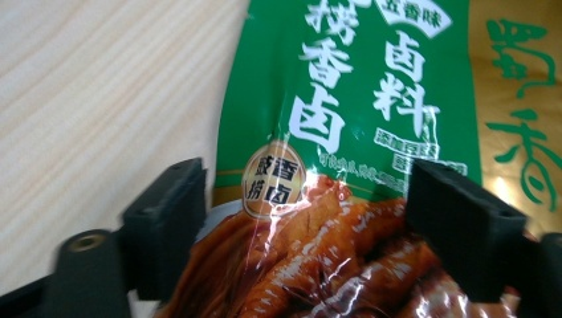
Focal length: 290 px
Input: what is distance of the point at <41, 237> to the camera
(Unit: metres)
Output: 0.100 m.
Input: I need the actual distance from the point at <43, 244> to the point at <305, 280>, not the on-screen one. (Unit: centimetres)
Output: 9.2 cm.
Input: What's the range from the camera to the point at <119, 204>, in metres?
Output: 0.105 m.
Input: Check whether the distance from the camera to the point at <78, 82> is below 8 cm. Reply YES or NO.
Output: NO.
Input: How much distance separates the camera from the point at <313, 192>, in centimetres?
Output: 9.3 cm.
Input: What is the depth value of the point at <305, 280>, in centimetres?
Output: 7.5 cm.
